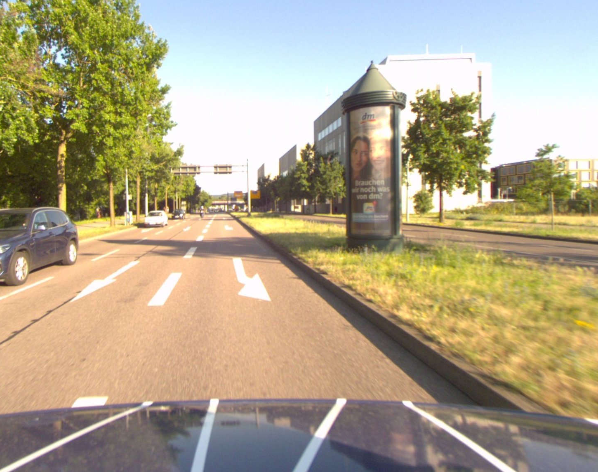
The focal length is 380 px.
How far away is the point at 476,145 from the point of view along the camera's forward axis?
102 feet

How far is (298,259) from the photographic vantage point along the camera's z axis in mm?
10497

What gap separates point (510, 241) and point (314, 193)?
48395mm

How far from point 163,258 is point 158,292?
202 inches

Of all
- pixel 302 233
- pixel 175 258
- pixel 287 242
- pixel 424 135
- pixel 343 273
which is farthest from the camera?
pixel 424 135

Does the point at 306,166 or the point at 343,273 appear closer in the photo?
the point at 343,273

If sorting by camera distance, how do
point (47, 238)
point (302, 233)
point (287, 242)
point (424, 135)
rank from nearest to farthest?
1. point (47, 238)
2. point (287, 242)
3. point (302, 233)
4. point (424, 135)

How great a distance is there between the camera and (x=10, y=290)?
6932mm

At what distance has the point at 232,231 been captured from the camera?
960 inches

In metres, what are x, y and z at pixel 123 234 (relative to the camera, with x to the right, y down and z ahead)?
(-11.73, -0.03, 23.14)

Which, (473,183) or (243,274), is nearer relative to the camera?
(243,274)

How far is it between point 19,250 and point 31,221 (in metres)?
1.44

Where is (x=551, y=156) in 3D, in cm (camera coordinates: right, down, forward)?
(1258, -422, 2279)

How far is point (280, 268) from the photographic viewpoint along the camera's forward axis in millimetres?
10235

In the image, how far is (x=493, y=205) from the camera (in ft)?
216

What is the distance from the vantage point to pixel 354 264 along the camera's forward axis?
9035 millimetres

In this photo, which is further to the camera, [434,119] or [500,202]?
[500,202]

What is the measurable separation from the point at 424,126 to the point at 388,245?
23182 millimetres

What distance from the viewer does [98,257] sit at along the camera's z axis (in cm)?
1254

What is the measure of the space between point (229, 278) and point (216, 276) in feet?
1.36

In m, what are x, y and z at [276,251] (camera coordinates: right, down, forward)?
(-0.90, 0.52, 13.03)

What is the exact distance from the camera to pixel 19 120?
11.4 m

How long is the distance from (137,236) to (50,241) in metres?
13.2
